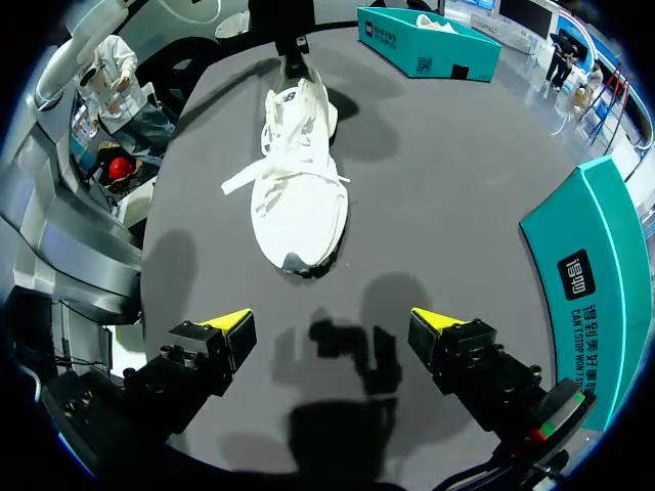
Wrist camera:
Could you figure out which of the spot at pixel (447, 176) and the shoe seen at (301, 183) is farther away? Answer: I'd go with the spot at pixel (447, 176).
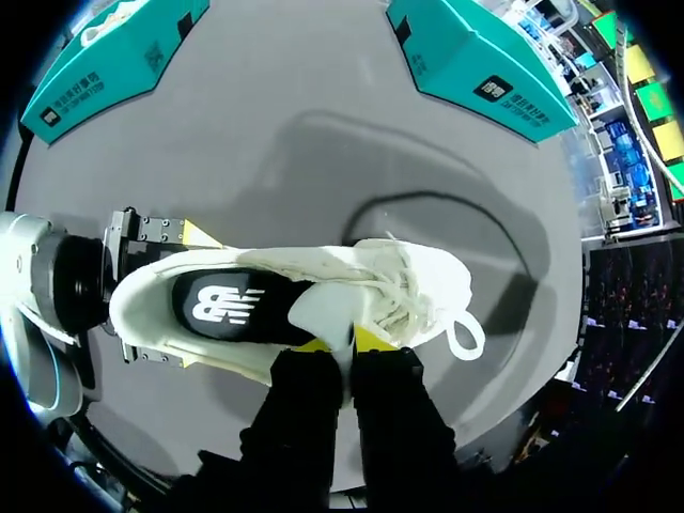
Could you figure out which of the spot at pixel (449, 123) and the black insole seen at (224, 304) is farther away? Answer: I'd go with the spot at pixel (449, 123).
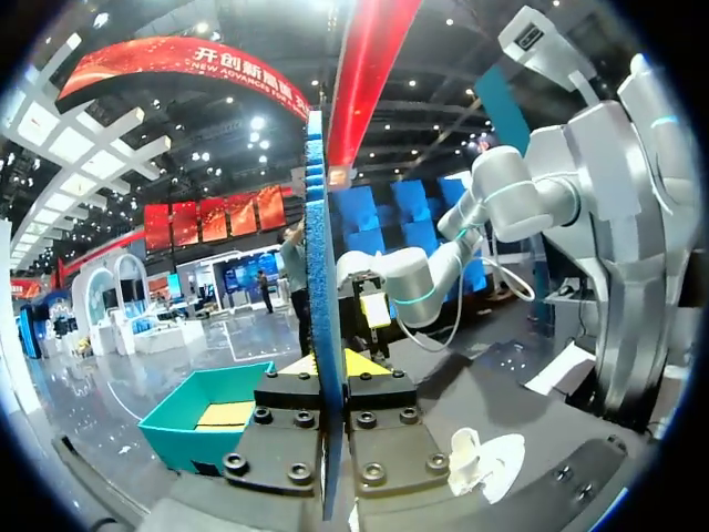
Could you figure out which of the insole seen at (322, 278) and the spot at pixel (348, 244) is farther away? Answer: I'd go with the spot at pixel (348, 244).
